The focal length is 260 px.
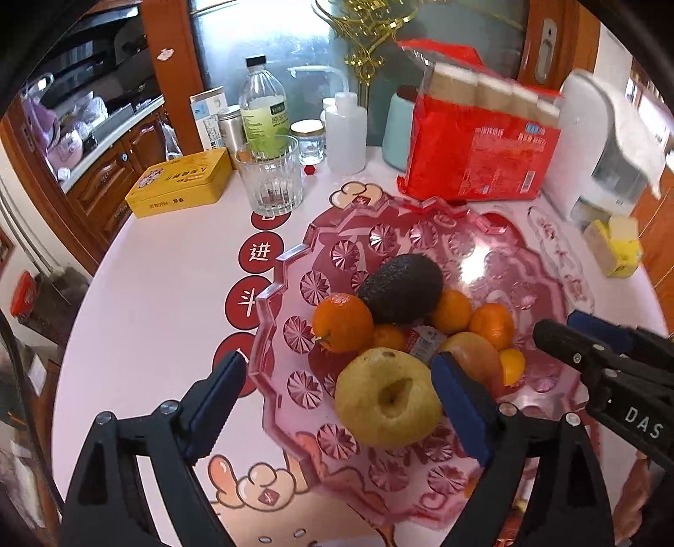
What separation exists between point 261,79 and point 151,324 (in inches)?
14.20

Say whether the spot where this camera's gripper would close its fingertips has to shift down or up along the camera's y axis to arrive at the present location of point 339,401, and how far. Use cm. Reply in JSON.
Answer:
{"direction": "down", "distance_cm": 3.7}

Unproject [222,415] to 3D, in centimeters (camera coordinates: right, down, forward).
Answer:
(-4.3, 4.9, 8.2)

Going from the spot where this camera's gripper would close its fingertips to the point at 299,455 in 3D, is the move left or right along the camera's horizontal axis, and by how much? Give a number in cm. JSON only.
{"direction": "left", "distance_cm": 2.0}

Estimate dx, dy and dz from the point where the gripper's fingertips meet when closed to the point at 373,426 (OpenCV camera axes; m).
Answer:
(0.022, 0.047, 0.004)

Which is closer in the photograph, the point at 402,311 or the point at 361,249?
the point at 402,311

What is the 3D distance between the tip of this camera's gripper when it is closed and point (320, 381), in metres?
0.065

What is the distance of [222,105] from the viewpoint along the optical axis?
0.351 metres

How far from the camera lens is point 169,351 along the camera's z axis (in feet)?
0.743

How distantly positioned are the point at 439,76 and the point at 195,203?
379 millimetres

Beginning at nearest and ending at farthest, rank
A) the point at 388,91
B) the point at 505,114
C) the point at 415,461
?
the point at 415,461, the point at 505,114, the point at 388,91

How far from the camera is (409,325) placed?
0.772 feet

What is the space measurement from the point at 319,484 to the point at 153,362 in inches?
8.49

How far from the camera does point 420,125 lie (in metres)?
0.259

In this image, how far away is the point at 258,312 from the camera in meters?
0.174

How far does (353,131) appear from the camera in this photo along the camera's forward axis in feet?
1.064

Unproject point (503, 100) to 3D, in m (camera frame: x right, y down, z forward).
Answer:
(0.216, -0.238, 0.215)

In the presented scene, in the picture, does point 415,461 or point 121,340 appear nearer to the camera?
point 415,461

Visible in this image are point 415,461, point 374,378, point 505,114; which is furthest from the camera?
point 505,114

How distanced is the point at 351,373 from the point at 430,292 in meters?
0.097

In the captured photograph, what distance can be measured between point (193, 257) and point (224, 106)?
29.4cm

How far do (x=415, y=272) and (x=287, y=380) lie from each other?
0.414 ft

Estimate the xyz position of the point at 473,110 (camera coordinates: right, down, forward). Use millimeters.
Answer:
(161, -205, 219)

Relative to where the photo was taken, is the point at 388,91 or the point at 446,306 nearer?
the point at 446,306

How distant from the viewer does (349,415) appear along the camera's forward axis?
142 millimetres

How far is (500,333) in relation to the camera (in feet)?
0.603

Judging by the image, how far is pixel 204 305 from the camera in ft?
0.842
